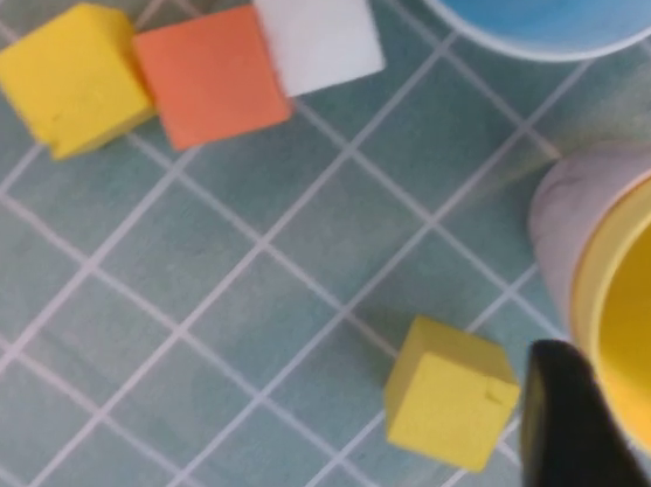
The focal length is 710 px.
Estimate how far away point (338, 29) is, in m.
0.22
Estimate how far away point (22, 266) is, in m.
0.26
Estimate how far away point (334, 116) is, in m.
0.25
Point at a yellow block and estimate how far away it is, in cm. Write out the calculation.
Position in the image: (450, 390)
Edges: (428, 455), (473, 336)
Apparent size = √((473 - 428)² + (455 - 336)²) = 127 px
Actual size ≈ 4.6 cm
Depth = focal length × actual size / apparent size = 710 × 4.6 / 127 = 25.7 cm
